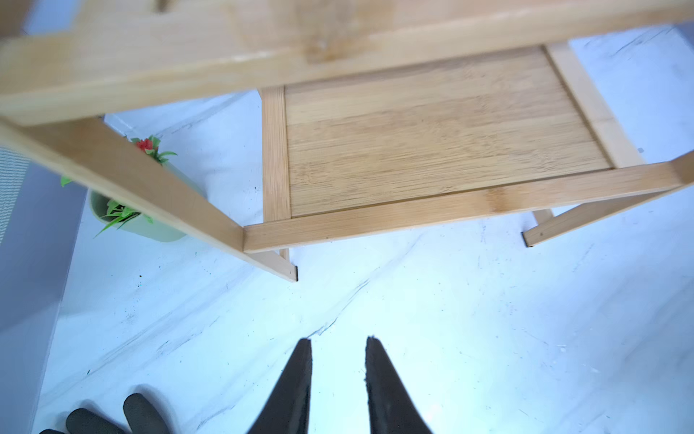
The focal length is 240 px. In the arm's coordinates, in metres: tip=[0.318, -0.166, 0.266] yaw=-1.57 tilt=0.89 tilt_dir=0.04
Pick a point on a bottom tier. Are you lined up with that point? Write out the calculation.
Bottom tier: pixel (432, 143)
Where the gripper would land if lowered vertically: (351, 335)
Error right in the picture ≈ 0.076 m
Error up in the picture ≈ 0.146 m
Picture right, in the arm's axes = (cos(yaw), sin(yaw)) = (cos(-1.57), sin(-1.57)) = (0.001, -1.000)
Picture up, in the arm's axes = (-sin(yaw), cos(yaw)) = (1.000, 0.001)
Move = error right × picture right + error up × picture up = 0.076 × (0.001, -1.000) + 0.146 × (1.000, 0.001) = (0.146, -0.076) m
Target = tip + move = (0.318, -0.166) + (0.146, -0.076) = (0.464, -0.242) m
Distance to move = √(0.146² + (-0.076)²) = 0.165 m
Lined up (within 0.02 m)? 0.165 ≥ 0.02, so no
